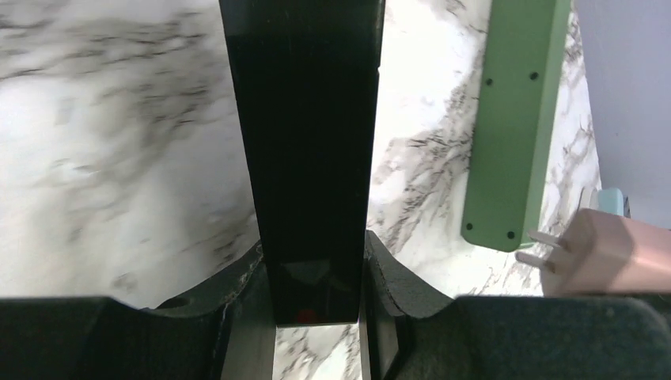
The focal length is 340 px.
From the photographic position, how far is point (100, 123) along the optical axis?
12.0 cm

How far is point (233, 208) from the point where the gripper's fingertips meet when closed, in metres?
0.042

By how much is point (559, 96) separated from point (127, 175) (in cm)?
40.2

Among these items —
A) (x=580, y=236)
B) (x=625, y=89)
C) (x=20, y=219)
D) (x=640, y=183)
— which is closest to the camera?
(x=20, y=219)

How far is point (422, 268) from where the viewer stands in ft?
0.806

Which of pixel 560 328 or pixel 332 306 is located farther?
pixel 332 306

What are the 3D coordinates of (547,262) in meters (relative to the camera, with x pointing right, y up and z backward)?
(0.092, -0.030, -0.150)

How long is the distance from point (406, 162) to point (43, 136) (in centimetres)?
17.9

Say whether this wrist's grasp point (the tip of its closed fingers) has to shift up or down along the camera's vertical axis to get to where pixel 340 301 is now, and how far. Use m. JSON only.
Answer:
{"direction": "down", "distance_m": 0.018}

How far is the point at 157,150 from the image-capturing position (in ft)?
0.436

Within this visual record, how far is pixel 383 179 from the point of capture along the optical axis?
211 millimetres

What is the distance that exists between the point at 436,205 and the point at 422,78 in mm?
88

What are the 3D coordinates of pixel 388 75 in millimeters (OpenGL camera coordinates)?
(30, 71, -204)

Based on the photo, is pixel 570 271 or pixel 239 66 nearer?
pixel 239 66

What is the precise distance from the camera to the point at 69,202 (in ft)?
0.386

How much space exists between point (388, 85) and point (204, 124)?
0.366 feet

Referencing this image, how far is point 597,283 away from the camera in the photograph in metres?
0.129

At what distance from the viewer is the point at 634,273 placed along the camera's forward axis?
121 mm

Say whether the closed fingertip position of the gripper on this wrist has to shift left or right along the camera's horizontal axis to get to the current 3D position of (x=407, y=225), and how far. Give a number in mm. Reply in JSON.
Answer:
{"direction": "right", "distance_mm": 53}

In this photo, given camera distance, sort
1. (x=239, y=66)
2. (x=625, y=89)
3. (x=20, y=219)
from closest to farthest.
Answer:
1. (x=239, y=66)
2. (x=20, y=219)
3. (x=625, y=89)

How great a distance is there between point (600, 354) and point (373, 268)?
6.9 cm

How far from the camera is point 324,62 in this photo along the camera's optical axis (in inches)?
2.88

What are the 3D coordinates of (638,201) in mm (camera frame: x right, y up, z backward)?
(464, -11, -524)

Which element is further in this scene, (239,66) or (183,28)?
(183,28)

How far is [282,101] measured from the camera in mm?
77

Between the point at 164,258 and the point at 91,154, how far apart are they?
0.156ft

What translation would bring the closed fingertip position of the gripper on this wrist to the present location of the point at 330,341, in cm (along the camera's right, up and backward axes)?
(0.2, -6.7, -5.1)
